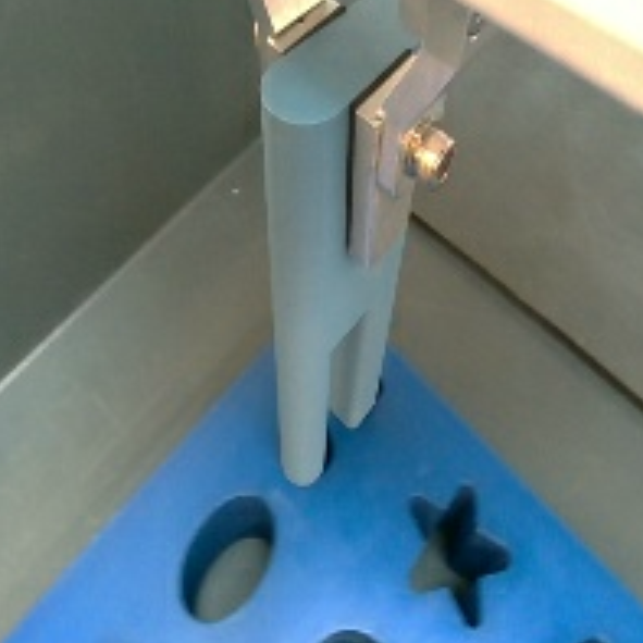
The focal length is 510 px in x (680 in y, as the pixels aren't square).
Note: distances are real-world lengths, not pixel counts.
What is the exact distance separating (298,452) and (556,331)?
0.206 metres

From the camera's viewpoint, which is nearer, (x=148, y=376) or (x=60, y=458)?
(x=60, y=458)

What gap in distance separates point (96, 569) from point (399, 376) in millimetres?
151

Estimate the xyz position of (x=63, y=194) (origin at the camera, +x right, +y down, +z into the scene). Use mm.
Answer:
(-148, -55, 288)

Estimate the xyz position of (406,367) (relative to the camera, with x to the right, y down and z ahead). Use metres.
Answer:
(0.043, 0.017, 0.260)

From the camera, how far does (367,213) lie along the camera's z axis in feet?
0.419

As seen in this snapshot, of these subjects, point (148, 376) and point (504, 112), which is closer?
point (148, 376)

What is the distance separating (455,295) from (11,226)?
269mm

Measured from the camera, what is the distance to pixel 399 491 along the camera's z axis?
23.2 cm

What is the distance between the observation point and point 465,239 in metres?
0.349

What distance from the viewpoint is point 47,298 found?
30.1 cm

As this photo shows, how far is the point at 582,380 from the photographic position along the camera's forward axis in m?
0.322

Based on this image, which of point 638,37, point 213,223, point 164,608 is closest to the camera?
point 638,37

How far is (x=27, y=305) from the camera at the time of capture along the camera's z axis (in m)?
0.292

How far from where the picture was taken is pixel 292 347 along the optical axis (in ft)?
0.532

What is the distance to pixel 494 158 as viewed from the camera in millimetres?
333

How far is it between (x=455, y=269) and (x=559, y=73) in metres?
0.111

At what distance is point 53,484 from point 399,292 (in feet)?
0.733

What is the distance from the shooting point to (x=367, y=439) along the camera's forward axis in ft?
0.794

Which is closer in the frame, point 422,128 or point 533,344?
point 422,128

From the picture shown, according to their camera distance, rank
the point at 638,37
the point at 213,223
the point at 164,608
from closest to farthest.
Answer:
the point at 638,37
the point at 164,608
the point at 213,223

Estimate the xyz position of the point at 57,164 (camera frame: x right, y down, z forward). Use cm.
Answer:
(-14.8, -6.6, 27.9)

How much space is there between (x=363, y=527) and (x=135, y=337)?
171 mm
